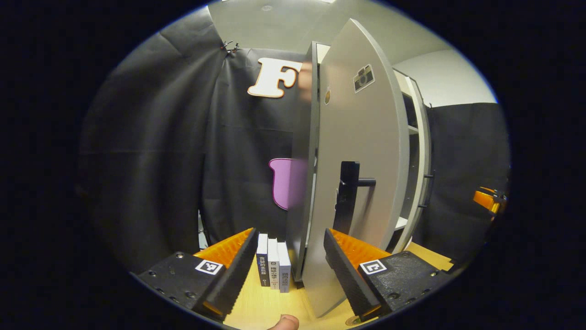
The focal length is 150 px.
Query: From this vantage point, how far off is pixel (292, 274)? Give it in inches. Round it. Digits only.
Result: 15
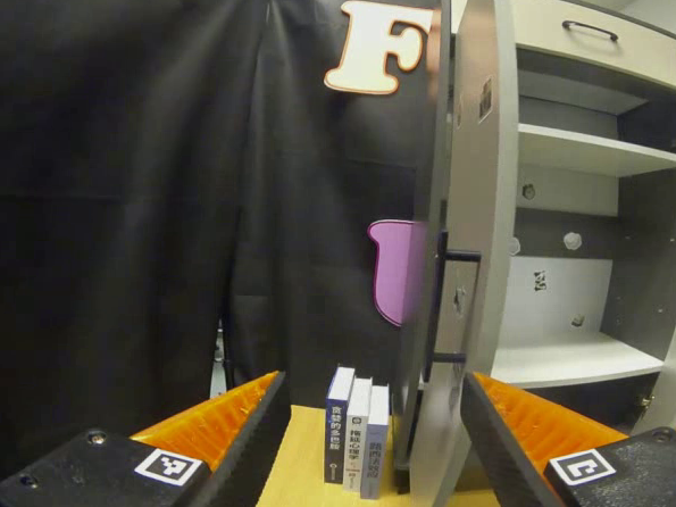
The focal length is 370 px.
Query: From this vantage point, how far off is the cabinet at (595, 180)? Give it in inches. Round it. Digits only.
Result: 26
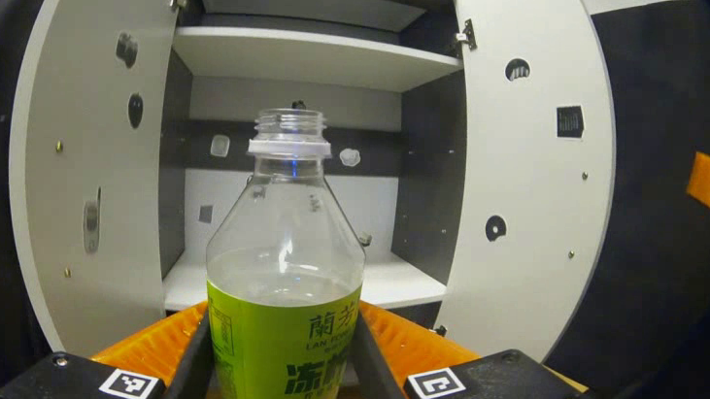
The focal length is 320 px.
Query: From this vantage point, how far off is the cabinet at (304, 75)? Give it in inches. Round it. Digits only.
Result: 22
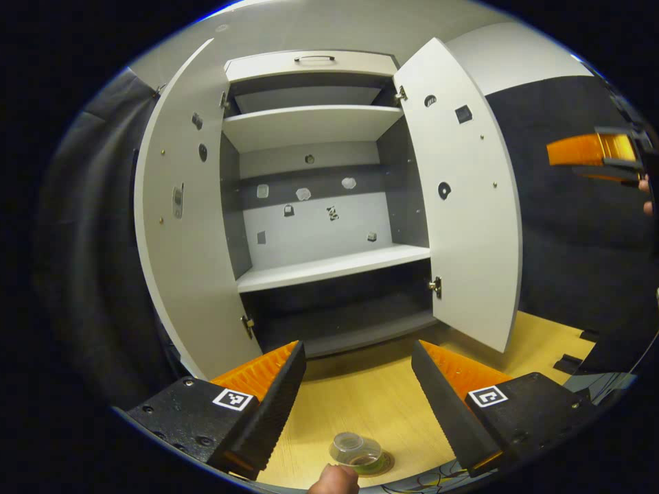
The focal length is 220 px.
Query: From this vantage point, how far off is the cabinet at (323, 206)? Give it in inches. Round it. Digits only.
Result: 28
